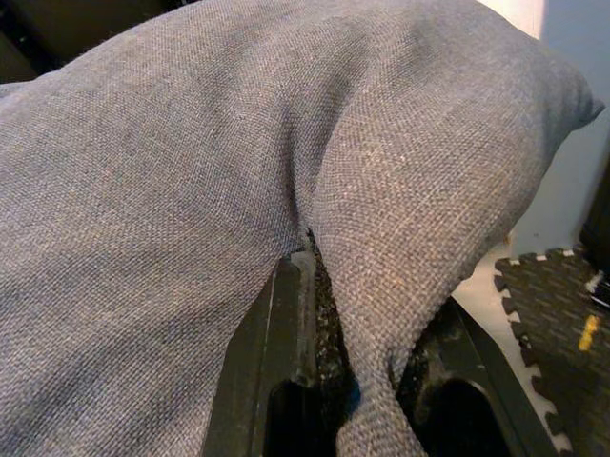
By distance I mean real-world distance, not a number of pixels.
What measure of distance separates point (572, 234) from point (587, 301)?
13.1cm

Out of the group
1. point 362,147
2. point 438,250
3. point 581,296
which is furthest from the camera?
point 581,296

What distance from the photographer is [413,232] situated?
0.07 meters

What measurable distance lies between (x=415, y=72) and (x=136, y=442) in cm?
11.1

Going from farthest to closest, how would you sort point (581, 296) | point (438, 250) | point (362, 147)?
point (581, 296)
point (362, 147)
point (438, 250)

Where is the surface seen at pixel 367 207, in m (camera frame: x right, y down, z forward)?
(0.012, -0.003, 0.076)

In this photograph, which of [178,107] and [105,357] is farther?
[178,107]

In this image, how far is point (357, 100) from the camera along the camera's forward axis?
103mm

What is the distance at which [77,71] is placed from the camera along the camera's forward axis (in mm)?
123

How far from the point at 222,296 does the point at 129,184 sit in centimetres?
3.9

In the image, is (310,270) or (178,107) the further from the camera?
(178,107)

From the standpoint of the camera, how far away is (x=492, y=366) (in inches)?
2.37

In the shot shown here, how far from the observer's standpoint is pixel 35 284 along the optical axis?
0.09m

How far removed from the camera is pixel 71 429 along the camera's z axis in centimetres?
7.4

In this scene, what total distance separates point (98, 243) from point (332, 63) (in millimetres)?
79

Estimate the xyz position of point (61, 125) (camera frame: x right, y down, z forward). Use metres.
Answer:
(-0.069, -0.028, 0.109)

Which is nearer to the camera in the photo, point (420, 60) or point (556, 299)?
point (420, 60)

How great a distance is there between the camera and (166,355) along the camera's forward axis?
0.08 metres

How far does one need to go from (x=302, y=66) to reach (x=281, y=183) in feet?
0.12

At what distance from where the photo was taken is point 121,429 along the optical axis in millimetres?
75

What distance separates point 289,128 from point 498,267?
870 millimetres

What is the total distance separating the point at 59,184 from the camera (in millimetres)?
99

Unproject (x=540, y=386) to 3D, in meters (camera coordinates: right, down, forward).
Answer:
(0.409, 0.283, 0.674)
